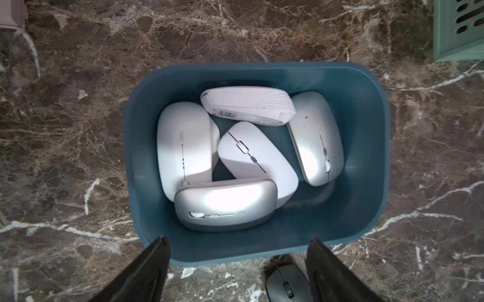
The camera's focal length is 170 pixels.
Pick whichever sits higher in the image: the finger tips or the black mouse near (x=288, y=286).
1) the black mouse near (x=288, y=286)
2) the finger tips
2
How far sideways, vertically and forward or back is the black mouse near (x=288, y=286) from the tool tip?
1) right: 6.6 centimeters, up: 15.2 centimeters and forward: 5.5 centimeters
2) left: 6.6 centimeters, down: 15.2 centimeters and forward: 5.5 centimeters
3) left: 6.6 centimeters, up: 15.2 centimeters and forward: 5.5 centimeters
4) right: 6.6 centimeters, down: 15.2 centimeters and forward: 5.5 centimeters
4
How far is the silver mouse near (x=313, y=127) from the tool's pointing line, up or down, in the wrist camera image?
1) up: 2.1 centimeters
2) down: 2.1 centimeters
1
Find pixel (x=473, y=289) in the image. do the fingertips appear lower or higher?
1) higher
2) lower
1
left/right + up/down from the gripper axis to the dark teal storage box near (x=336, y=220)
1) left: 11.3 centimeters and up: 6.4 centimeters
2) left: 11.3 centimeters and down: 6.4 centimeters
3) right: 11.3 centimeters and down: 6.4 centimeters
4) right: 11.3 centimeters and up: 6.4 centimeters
3
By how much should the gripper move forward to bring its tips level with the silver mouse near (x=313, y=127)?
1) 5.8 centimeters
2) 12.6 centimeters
2
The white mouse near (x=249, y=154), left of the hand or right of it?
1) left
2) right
2
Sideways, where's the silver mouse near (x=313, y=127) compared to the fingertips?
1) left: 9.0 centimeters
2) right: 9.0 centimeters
2
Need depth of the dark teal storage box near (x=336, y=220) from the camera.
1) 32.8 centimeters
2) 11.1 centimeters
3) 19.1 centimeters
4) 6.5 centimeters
3
